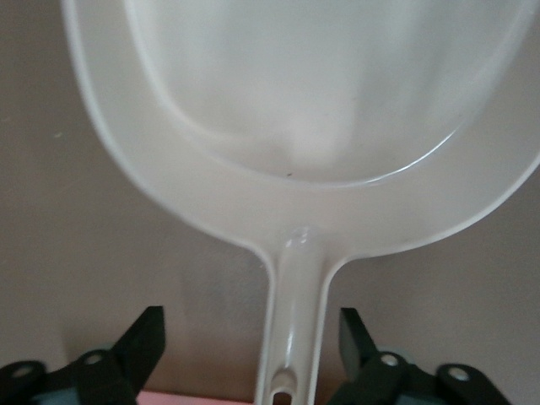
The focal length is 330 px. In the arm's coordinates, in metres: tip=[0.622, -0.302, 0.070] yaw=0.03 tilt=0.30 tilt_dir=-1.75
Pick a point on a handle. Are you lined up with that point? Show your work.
Handle: at (295, 330)
Going straight down, the gripper lands at: (264, 254)
Offset right in the picture ≈ 0.022 m
Offset up in the picture ≈ -0.007 m
Picture right, in the arm's axes = (cos(yaw), sin(yaw)) = (cos(0.03), sin(0.03)) = (1.000, 0.030)
Picture up, in the arm's axes = (-sin(yaw), cos(yaw)) = (-0.030, 1.000)
Move = offset right × picture right + offset up × picture up = 0.022 × (1.000, 0.030) + (-0.007) × (-0.030, 1.000) = (0.022, -0.006) m
Target = tip + move = (0.622, -0.302) + (0.022, -0.006) = (0.644, -0.308) m
Length of the move = √(0.022² + (-0.006)²) = 0.023 m
Lined up (within 0.02 m)? 0.023 ≥ 0.02, so no
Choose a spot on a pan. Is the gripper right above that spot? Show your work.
Pan: at (312, 110)
Going straight down, the gripper lands at: (264, 254)
Offset right in the picture ≈ 0.031 m
Offset up in the picture ≈ 0.099 m
Picture right, in the arm's axes = (cos(yaw), sin(yaw)) = (cos(0.03), sin(0.03)) = (1.000, 0.030)
Picture up, in the arm's axes = (-sin(yaw), cos(yaw)) = (-0.030, 1.000)
Move = offset right × picture right + offset up × picture up = 0.031 × (1.000, 0.030) + 0.099 × (-0.030, 1.000) = (0.028, 0.100) m
Target = tip + move = (0.622, -0.302) + (0.028, 0.100) = (0.650, -0.202) m
Length of the move = √(0.028² + 0.100²) = 0.104 m
Lined up (within 0.02 m)? 0.104 ≥ 0.02, so no
